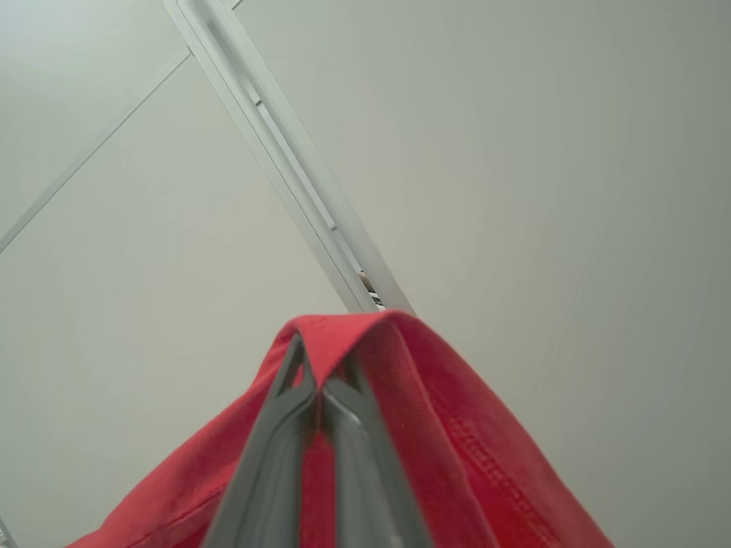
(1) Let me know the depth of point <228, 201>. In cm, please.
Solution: That's 47.4 centimetres.
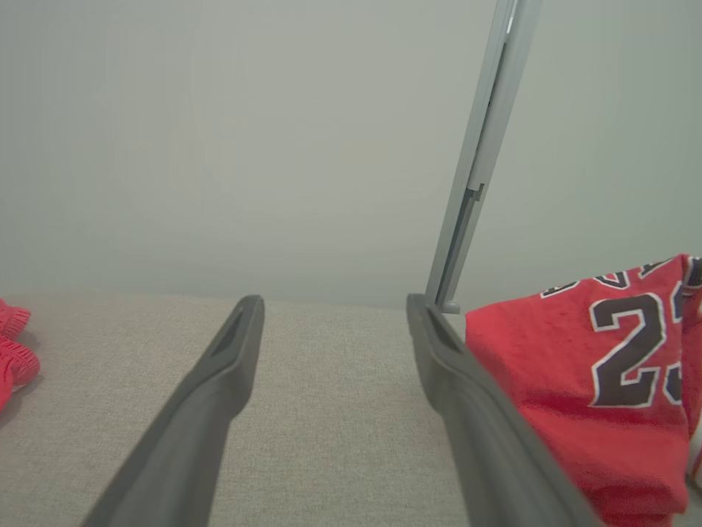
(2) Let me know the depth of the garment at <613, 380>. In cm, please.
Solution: That's 21.6 centimetres.
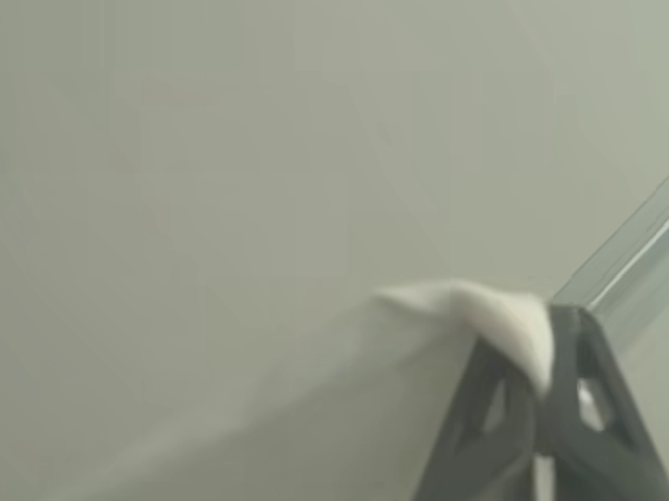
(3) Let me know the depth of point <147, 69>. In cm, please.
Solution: That's 39.2 centimetres.
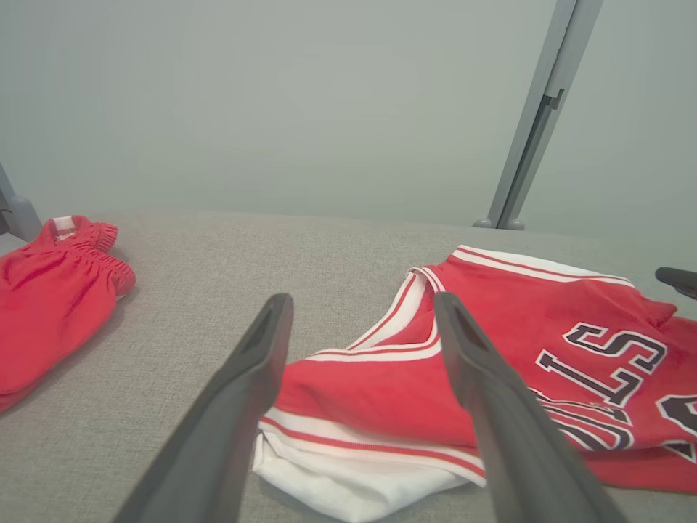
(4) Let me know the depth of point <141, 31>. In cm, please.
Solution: That's 54.3 centimetres.
